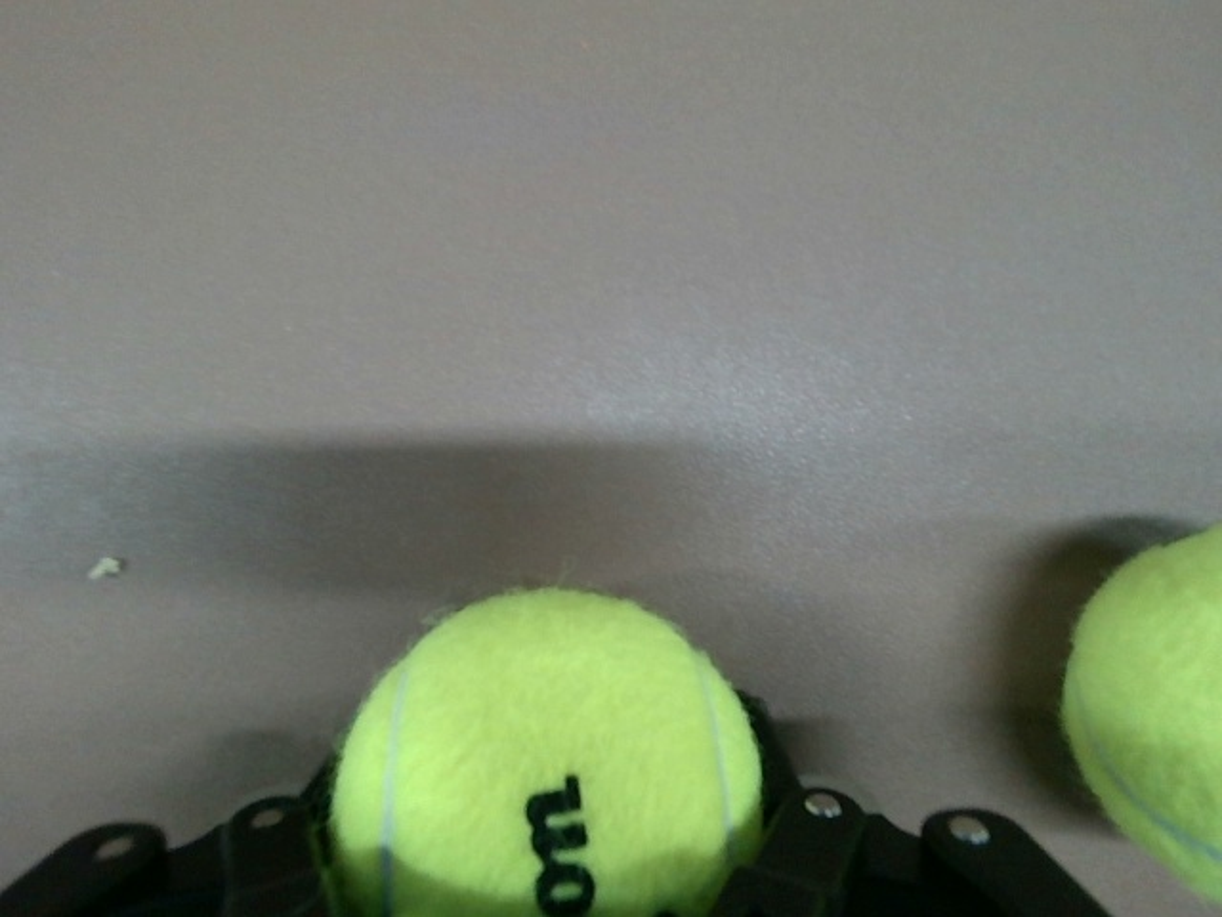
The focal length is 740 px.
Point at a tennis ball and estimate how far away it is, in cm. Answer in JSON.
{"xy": [554, 759], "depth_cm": 9.9}
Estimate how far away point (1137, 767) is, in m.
0.117
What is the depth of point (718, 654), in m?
0.152
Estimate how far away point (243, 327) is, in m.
0.151
